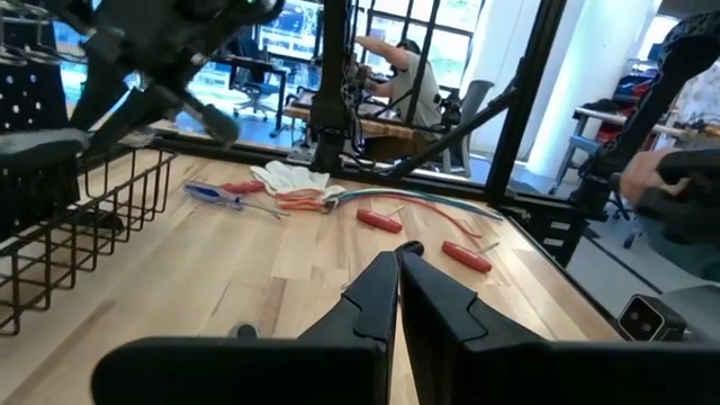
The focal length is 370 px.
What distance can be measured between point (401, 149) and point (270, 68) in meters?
2.303

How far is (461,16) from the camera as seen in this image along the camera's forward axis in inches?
147.07

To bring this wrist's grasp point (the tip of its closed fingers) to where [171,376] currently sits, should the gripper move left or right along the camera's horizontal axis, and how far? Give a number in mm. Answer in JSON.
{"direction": "left", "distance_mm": 29}

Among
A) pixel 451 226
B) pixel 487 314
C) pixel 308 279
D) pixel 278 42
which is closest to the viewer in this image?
pixel 487 314

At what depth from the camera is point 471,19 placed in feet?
12.312

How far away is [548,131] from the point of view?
3.939 m

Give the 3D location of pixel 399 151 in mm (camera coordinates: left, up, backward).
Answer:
(-204, 311, -2055)

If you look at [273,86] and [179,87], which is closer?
[179,87]

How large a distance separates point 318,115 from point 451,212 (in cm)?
30.4

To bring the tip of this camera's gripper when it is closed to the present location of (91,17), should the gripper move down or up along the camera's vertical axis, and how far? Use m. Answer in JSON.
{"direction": "up", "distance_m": 0.162}

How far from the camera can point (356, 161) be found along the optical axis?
2.444 feet

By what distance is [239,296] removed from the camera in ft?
1.148

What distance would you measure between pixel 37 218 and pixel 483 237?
0.556 meters

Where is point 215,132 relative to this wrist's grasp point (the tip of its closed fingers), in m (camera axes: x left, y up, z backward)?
(0.135, 0.082, -0.197)

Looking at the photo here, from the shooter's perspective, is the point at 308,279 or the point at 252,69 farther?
the point at 252,69

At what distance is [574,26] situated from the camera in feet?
11.876

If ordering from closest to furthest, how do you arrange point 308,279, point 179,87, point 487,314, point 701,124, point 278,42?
point 487,314 < point 179,87 < point 308,279 < point 701,124 < point 278,42

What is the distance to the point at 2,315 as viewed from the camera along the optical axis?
0.900ft

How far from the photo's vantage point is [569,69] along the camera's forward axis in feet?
12.304

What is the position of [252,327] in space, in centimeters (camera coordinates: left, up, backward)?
(9.3, -10.2, -30.5)

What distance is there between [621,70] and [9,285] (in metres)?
4.662

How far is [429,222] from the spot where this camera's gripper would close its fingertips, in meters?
0.491

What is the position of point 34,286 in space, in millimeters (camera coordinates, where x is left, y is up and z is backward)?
(280, -68, -306)

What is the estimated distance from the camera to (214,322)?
0.315 metres

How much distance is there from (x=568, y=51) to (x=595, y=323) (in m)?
4.149

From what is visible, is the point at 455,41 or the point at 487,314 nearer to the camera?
the point at 487,314

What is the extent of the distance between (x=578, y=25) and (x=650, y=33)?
2.241ft
